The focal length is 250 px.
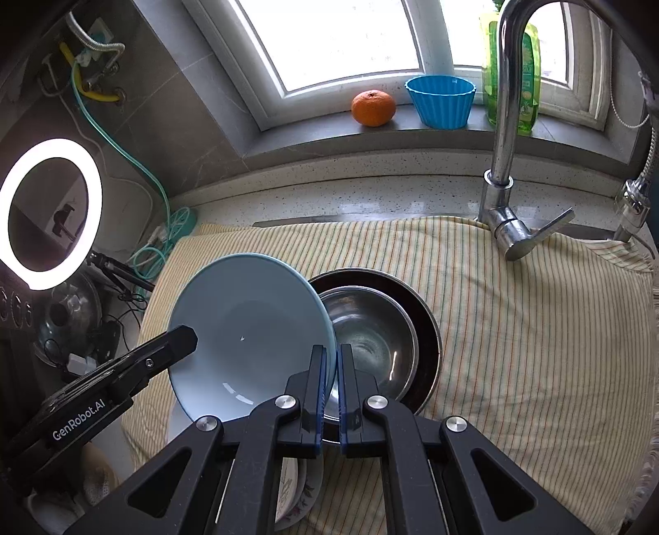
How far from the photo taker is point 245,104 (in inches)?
16.77

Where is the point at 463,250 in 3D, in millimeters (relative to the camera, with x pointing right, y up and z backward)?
(155, 41, -267)

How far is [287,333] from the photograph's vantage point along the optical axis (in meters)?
0.143

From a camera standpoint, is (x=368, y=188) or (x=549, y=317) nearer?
(x=549, y=317)

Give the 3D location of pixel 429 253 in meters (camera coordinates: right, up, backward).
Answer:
(0.116, 0.039, -0.283)

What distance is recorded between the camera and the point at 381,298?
0.199 metres

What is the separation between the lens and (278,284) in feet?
0.443

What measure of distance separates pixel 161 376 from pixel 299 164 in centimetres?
44.4

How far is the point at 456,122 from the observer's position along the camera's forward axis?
0.290 metres

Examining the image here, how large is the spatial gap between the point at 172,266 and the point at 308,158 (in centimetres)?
34.0

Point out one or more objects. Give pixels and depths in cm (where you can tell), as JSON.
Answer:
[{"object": "dark brown shallow dish", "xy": [428, 321], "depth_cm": 17.9}, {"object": "yellow striped cloth", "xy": [515, 329], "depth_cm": 21.0}, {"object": "orange fruit", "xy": [373, 108], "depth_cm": 31.8}, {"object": "lit ring lamp", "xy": [49, 214]}, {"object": "chrome gooseneck tap", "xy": [505, 124], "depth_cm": 15.3}, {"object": "round stainless steel bowl", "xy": [371, 329], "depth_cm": 20.6}]

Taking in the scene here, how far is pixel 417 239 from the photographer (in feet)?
0.973

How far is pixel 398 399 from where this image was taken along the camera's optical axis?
0.532ft

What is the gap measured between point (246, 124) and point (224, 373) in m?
0.513

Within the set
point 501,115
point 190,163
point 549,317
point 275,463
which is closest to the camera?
point 275,463

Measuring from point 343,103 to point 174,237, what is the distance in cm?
47.6

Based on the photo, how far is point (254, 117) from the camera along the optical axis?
1.508 ft

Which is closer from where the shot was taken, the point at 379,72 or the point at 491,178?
the point at 491,178
